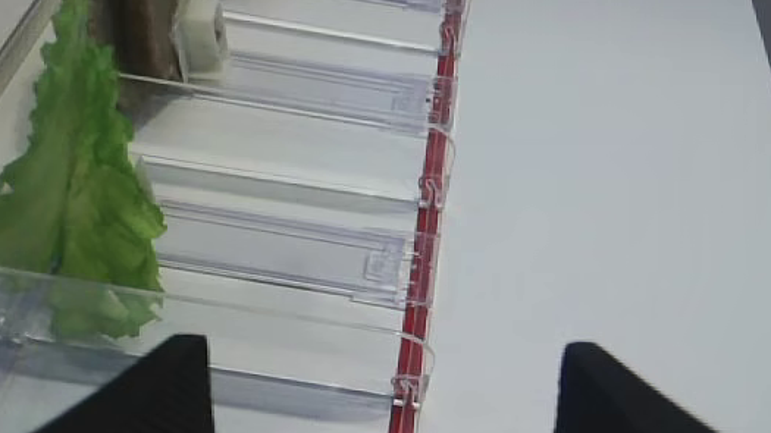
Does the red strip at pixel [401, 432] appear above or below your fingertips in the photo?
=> below
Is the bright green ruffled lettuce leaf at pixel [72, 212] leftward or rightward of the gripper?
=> left
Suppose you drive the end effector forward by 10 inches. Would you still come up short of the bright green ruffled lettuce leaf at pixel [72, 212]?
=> no
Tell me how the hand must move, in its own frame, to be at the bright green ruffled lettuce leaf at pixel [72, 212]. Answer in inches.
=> left 4.7 inches, down 1.1 inches, forward 6.0 inches
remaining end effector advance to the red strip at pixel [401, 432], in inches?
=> 5.3 inches
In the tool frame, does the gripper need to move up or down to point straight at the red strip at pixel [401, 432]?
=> down
